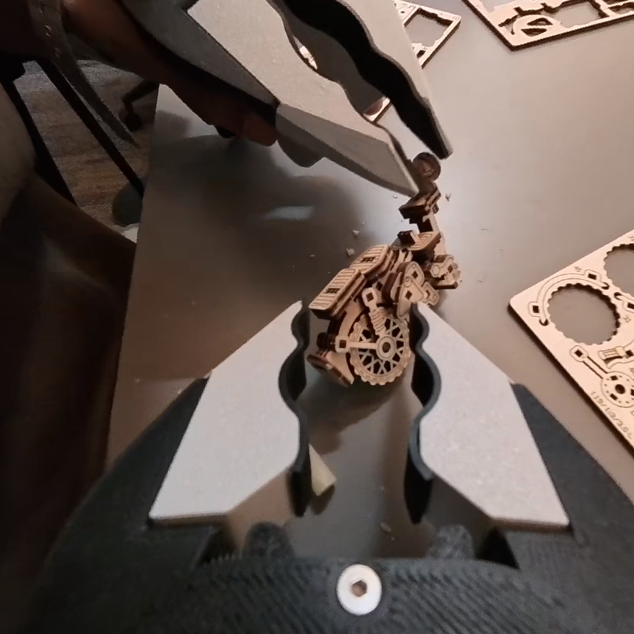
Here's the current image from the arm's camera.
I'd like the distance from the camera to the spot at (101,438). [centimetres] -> 17.5 centimetres
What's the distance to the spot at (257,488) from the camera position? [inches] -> 2.6 inches
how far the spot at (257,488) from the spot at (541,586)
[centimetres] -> 4.7 centimetres
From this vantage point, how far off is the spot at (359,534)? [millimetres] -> 138 millimetres
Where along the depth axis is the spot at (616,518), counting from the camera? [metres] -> 0.054 metres
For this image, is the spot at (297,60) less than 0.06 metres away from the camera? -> no
